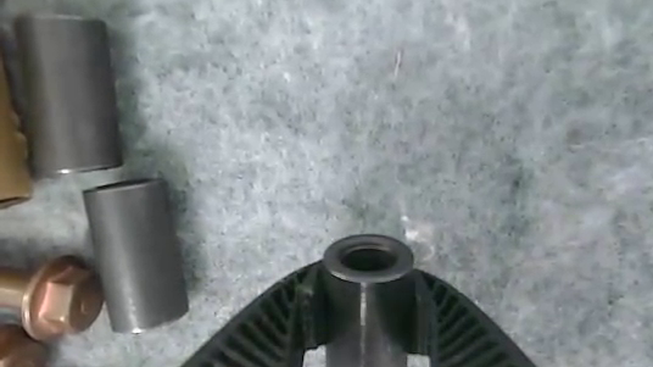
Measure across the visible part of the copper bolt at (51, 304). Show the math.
Physical size ≈ 1.7 cm
Opposite edges: (44, 265), (58, 335)
Size in the image = √((58 − 44)² + (335 − 265)²) = 71 px
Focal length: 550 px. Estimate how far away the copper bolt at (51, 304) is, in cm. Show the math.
Distance from the camera = focal length × physical size ÷ size in the image = 550 × 1.7 ÷ 71 = 13.2 cm
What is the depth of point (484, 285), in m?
0.135
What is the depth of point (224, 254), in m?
0.140
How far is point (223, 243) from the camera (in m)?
0.139
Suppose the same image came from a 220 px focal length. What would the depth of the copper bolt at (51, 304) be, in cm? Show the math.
Distance from the camera = focal length × physical size ÷ size in the image = 220 × 1.7 ÷ 71 = 5.3 cm
